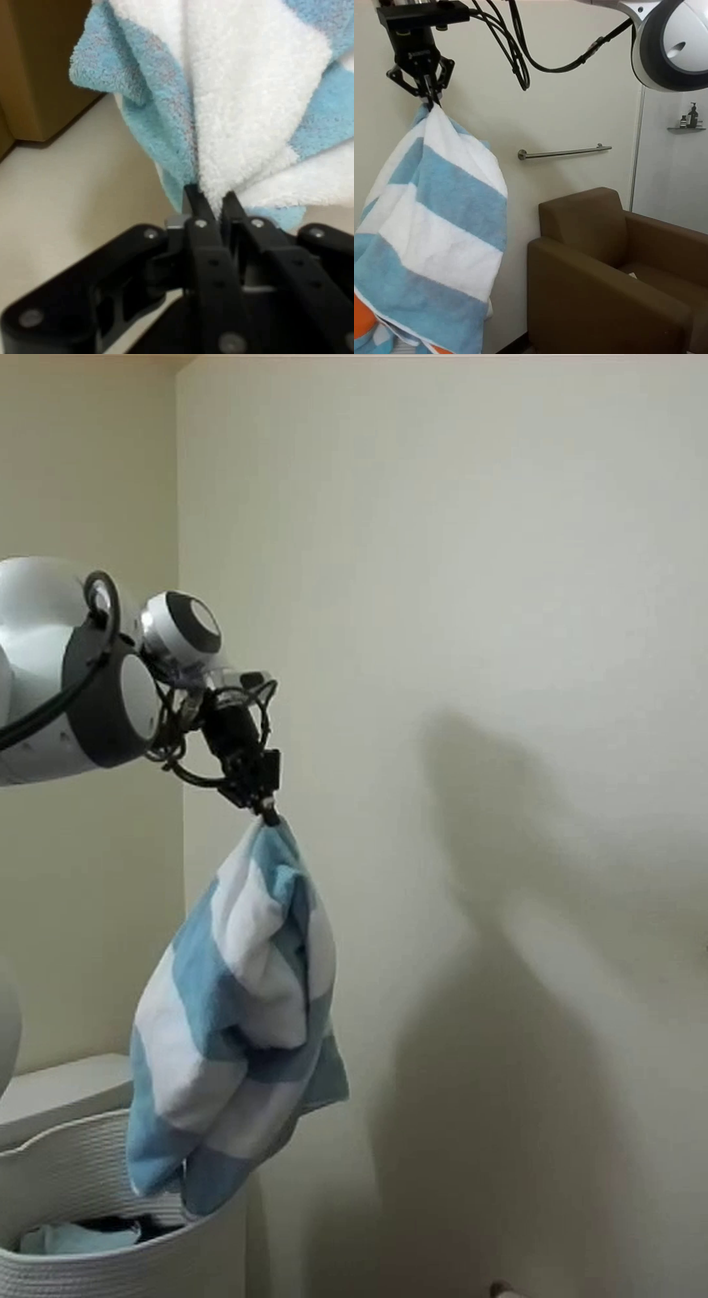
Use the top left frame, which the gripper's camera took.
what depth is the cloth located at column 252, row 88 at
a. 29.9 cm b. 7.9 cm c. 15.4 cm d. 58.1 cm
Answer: c
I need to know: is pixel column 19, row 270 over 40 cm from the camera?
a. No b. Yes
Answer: b
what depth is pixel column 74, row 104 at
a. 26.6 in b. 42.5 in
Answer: b
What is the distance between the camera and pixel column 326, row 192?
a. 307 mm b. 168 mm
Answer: b
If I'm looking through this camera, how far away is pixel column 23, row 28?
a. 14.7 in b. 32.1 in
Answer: b
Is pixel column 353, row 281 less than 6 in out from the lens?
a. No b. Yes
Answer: b
